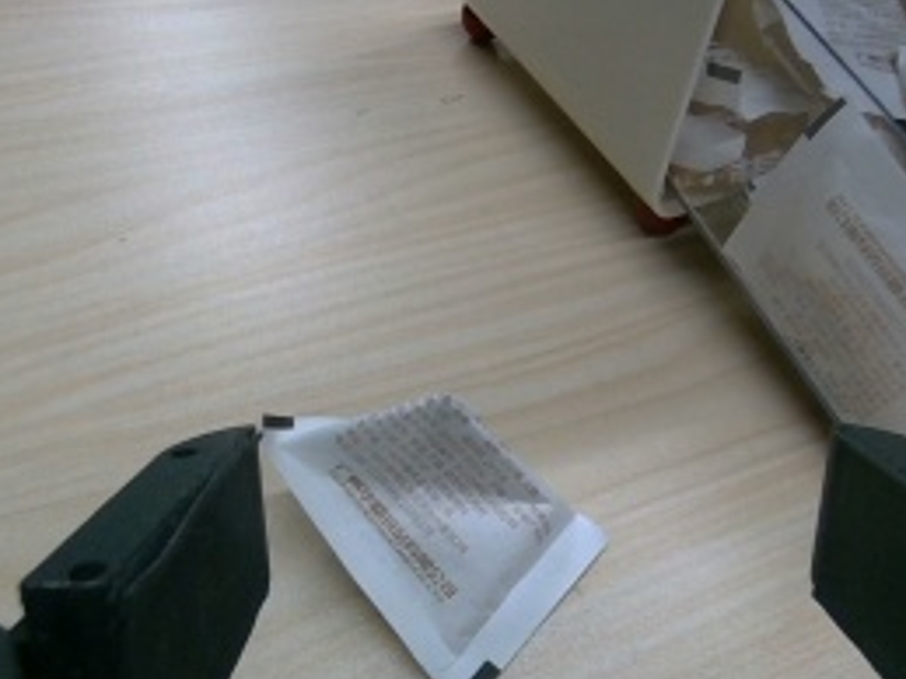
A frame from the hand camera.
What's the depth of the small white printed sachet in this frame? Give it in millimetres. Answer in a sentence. The distance from the camera to the small white printed sachet comes out to 156 mm.
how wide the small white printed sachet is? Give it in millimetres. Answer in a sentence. The physical width of the small white printed sachet comes out to 39 mm.
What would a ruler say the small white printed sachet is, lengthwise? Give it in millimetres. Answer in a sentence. The span of the small white printed sachet along its longest direction is 60 mm.
